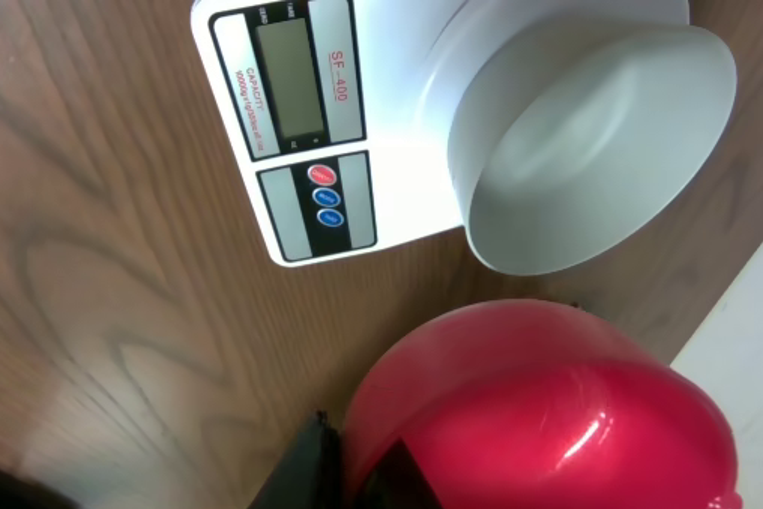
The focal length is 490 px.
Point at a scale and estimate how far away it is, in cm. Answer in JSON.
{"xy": [377, 92], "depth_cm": 21.5}
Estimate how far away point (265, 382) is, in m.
0.398
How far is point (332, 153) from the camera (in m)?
0.235
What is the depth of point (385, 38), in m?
0.198
